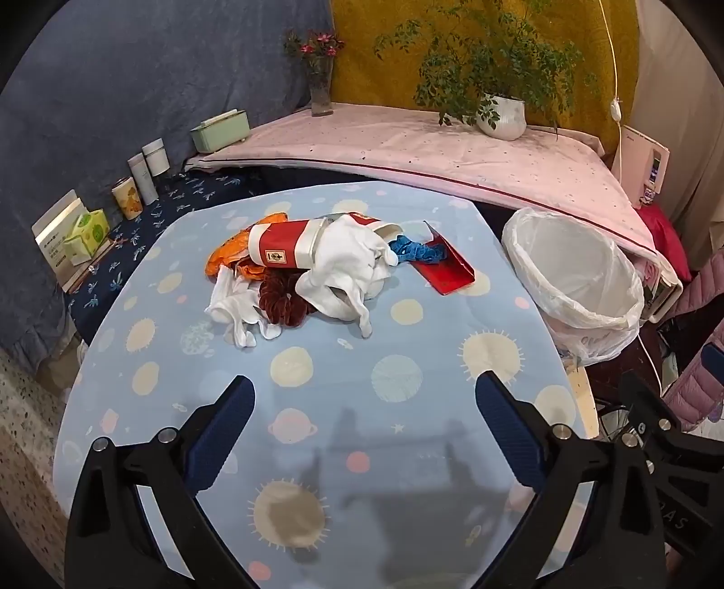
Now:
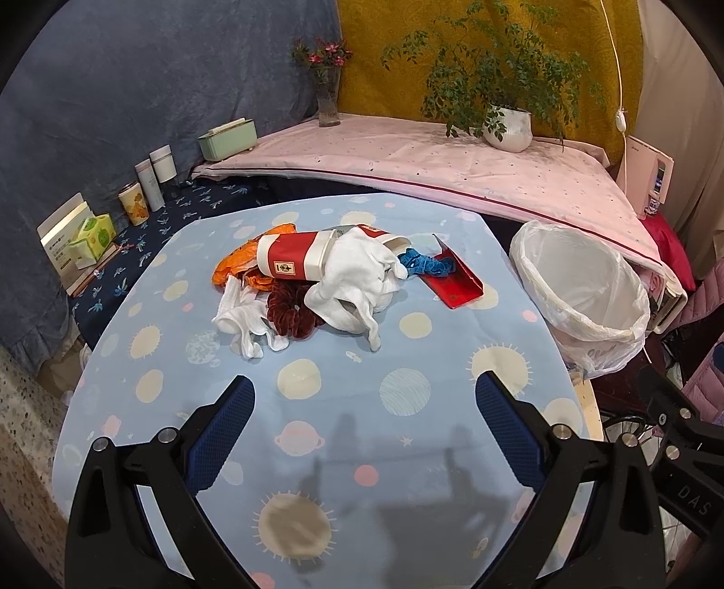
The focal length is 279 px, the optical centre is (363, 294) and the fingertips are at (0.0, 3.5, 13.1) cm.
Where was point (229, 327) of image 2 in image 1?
[222, 317]
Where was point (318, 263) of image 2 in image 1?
[309, 251]
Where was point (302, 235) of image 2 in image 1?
[293, 224]
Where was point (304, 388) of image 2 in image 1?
[297, 376]
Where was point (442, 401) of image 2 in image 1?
[435, 388]
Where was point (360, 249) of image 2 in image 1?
[350, 237]
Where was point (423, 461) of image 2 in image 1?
[414, 448]
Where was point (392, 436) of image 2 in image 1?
[384, 423]
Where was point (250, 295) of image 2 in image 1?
[243, 284]
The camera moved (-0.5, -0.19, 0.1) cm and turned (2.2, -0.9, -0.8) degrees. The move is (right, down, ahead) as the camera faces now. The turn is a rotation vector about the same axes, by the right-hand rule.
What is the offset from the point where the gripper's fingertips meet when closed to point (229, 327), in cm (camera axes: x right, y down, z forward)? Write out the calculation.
In image 1: (222, 317)
Lens distortion: small
Without the rotation = (222, 317) rotated by (-2.2, 0.9, 0.8) degrees = (227, 326)
Disparity in x = 227 - 229 = -2 px, too small to triangulate
Estimated depth ~ 25.6 cm
Right of the camera ~ -13.4 cm
Down from the camera ~ 3.4 cm
Offset = (right, down, depth) - fingertips = (-13.4, 3.4, 25.6) - (0.0, 3.5, 13.1) = (-13.4, -0.1, 12.5) cm
Is that point where the fingertips would close? no
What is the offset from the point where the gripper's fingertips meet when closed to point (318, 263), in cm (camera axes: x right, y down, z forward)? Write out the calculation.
In image 1: (309, 251)
Lens distortion: small
Without the rotation = (309, 251) rotated by (-2.2, 0.9, 0.8) degrees = (314, 261)
Disparity in x = 314 - 318 = -4 px, too small to triangulate
Estimated depth ~ 28.1 cm
Right of the camera = (x - centre x) * depth / focal length = (318 - 363) * 28.1 / 279 = -4.5 cm
Down from the camera = (y - centre y) * depth / focal length = (263 - 294) * 28.1 / 279 = -3.1 cm
Offset = (right, down, depth) - fingertips = (-4.5, -3.1, 28.1) - (0.0, 3.5, 13.1) = (-4.5, -6.6, 15.0) cm
Is that point where the fingertips would close? no
